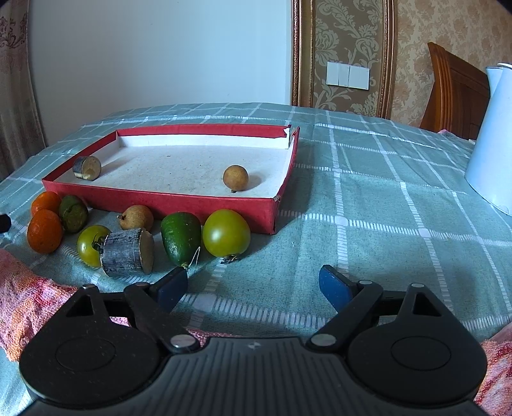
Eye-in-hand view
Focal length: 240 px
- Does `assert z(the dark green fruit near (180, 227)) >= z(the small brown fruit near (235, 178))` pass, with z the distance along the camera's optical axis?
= no
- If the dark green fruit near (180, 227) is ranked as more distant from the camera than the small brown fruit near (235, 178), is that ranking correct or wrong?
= wrong
